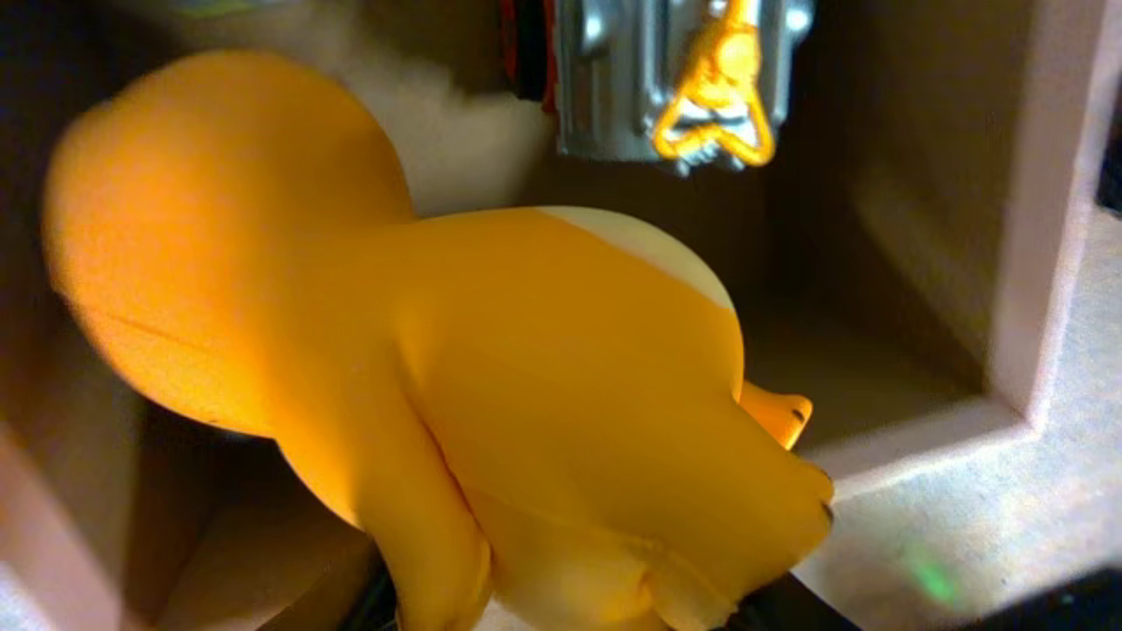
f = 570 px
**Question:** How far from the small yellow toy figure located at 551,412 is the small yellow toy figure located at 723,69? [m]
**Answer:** 0.074 metres.

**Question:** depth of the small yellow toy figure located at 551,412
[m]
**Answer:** 0.068 metres.

